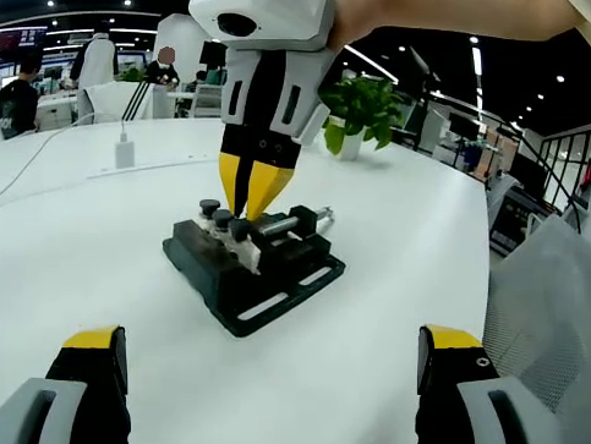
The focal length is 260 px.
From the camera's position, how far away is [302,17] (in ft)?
0.347

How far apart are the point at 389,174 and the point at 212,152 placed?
1.793ft

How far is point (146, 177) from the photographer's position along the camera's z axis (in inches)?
15.20

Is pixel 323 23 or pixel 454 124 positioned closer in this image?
pixel 323 23

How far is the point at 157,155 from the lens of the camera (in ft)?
1.635

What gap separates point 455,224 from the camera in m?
0.522

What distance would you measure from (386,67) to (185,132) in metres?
5.855

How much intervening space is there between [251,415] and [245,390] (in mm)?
18

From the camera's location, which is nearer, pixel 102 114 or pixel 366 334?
pixel 366 334

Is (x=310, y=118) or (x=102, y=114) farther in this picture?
(x=102, y=114)

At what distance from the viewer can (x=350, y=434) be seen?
121 mm

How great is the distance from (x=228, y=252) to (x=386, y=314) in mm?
160

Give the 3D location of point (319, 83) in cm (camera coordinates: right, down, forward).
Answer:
(1.7, -8.5, 14.3)

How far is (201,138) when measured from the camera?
698mm

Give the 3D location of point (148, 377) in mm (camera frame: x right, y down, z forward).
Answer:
(-91, 101, 124)

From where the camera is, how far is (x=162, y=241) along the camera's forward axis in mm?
251

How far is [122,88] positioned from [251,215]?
43.93 inches

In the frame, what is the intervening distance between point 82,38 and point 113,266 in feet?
19.437

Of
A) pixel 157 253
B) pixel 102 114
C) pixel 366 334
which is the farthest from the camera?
pixel 102 114

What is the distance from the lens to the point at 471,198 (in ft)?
2.788

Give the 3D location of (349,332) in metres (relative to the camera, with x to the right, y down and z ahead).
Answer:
(0.048, 0.093, 0.204)

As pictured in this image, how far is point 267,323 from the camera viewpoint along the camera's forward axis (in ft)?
0.634

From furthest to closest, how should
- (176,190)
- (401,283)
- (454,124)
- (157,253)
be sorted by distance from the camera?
(454,124) → (176,190) → (401,283) → (157,253)
